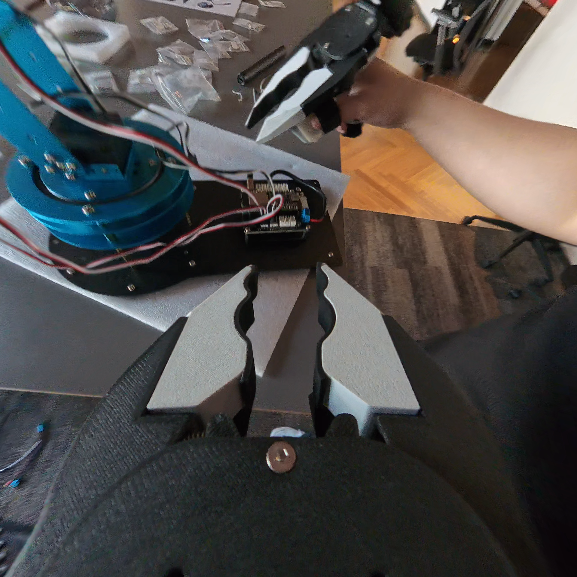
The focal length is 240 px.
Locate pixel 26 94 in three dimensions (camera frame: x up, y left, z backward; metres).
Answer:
(0.270, 0.365, -0.337)

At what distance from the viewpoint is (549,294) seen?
163.4 centimetres

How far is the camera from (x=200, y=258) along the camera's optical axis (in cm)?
23.8

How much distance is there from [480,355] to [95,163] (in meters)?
0.342

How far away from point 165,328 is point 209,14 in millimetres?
720

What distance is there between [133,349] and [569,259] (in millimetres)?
2736

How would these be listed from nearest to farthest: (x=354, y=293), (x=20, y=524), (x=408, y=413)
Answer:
1. (x=408, y=413)
2. (x=354, y=293)
3. (x=20, y=524)

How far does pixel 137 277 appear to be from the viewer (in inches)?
8.70

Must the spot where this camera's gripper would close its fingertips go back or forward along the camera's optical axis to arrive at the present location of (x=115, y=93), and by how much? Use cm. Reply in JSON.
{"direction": "forward", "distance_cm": 20.9}

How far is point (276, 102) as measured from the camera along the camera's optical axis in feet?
0.939

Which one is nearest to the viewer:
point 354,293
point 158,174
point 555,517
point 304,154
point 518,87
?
point 354,293

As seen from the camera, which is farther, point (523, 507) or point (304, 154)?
point (304, 154)

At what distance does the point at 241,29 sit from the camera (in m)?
0.521

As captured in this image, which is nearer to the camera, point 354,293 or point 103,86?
point 354,293

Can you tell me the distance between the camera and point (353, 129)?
32.7 centimetres

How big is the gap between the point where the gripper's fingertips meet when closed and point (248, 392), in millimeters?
91

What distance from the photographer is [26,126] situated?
13.5cm

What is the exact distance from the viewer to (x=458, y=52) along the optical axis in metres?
2.186

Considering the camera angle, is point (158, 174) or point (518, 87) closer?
point (158, 174)

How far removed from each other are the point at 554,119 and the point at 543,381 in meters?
2.988

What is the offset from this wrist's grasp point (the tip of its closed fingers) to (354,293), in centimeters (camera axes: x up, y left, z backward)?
(-1.7, -2.9, 4.6)

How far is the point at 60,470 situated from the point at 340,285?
1.427 metres

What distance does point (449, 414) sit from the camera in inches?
2.41

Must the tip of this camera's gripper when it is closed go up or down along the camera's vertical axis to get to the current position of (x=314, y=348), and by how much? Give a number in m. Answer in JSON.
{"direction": "down", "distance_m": 0.069}

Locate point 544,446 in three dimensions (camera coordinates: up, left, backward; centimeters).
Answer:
(-9.4, -15.2, -14.4)

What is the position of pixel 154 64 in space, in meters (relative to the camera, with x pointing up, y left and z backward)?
(0.384, 0.230, -0.414)

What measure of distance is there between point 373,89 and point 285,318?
28.2cm
